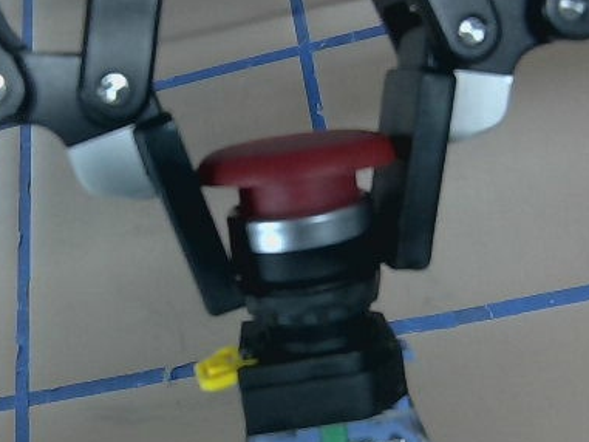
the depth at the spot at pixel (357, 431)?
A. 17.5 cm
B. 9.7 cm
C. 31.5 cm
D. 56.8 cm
A. 17.5 cm

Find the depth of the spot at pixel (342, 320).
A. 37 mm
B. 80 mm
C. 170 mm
C. 170 mm

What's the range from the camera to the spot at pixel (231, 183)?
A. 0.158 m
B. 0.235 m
A. 0.158 m

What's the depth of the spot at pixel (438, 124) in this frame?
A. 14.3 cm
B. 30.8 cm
A. 14.3 cm

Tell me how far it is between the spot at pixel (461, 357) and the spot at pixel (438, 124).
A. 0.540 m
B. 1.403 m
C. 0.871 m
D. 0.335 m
D. 0.335 m

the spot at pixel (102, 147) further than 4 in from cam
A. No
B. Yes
B. Yes

